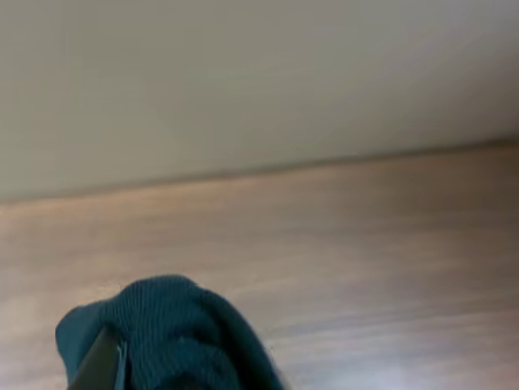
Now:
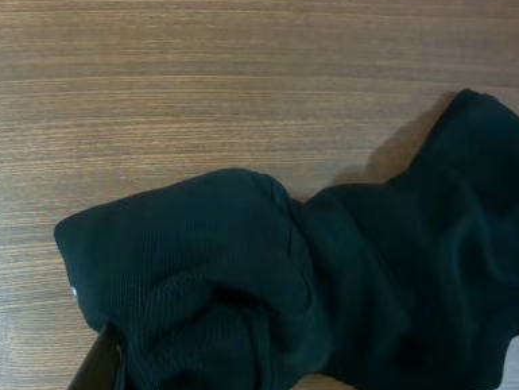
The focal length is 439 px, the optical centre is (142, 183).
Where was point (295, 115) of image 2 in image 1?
[194, 271]
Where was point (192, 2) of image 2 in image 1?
[117, 205]
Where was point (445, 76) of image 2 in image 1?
[289, 233]
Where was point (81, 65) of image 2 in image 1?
[45, 255]
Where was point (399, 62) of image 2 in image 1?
[258, 228]
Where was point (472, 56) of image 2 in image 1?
[304, 218]
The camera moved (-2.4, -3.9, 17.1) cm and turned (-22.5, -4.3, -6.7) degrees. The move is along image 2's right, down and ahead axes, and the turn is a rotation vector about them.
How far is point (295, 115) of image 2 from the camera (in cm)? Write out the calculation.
In image 1: (194, 271)
Lens distortion: small
With the camera's turn undone = (194, 271) rotated by (22.5, 4.3, 6.7) degrees = (227, 104)
Parallax in x = 227 - 295 = -68 px
Pixels from centre = 227 - 142 = 85 px
Depth = (focal length * move right - pixels from centre * move ahead) / parallax = (439 * (-2.4) - 85 * 17.1) / (-68) = (-1053.6 - 1453.5) / (-68) = -2507.1 / (-68) = 36.9 cm
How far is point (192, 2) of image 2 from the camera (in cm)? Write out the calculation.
In image 1: (117, 205)
Lens distortion: small
With the camera's turn undone = (117, 205) rotated by (22.5, 4.3, 6.7) degrees = (158, 26)
Parallax in x = 158 - 192 = -34 px
Pixels from centre = 158 - 142 = 16 px
Depth = (focal length * move right - pixels from centre * move ahead) / parallax = (439 * (-2.4) - 16 * 17.1) / (-34) = (-1053.6 - 273.6) / (-34) = -1327.2 / (-34) = 39.0 cm
